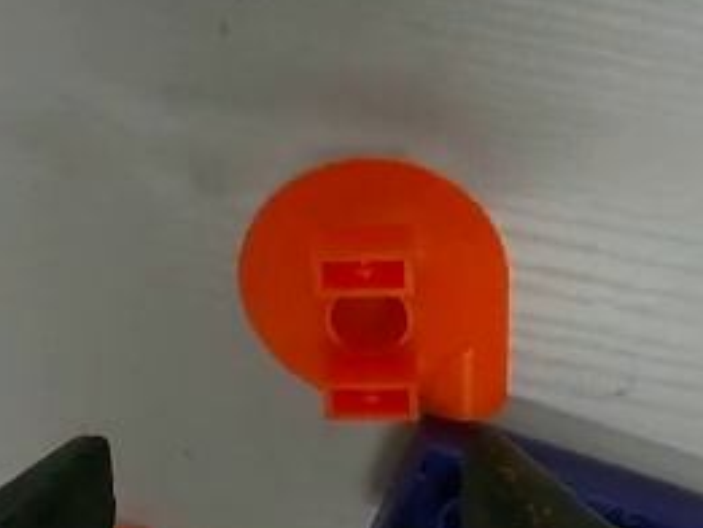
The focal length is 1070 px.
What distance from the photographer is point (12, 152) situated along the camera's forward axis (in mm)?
179

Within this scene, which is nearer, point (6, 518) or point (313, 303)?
point (6, 518)

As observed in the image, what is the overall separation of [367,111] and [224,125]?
0.076 feet

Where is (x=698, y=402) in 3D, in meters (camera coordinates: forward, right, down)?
(0.192, 0.062, 0.025)

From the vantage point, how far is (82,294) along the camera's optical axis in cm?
19.1

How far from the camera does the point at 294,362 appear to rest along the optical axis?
7.57 inches

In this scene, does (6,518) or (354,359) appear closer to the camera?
(6,518)

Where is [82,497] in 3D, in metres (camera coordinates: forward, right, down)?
(0.127, -0.033, 0.028)

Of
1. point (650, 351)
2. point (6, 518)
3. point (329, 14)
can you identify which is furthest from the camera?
point (650, 351)

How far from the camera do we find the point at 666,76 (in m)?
0.17

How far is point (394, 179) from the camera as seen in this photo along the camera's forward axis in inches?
6.88

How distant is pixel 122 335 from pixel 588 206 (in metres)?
0.09

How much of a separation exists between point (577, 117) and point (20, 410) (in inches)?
4.63

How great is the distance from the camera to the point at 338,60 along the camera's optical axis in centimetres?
16.7

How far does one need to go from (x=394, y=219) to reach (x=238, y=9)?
41 mm

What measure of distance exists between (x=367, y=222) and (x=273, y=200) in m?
0.02

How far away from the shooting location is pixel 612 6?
0.16m

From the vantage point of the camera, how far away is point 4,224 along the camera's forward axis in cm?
18.5

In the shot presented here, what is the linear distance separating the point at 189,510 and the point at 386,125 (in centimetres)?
9.1

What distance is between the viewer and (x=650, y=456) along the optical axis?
0.20 meters

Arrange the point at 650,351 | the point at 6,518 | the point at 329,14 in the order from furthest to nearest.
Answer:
the point at 650,351 > the point at 329,14 > the point at 6,518

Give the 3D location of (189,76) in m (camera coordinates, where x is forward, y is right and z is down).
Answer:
(0.171, -0.026, -0.030)
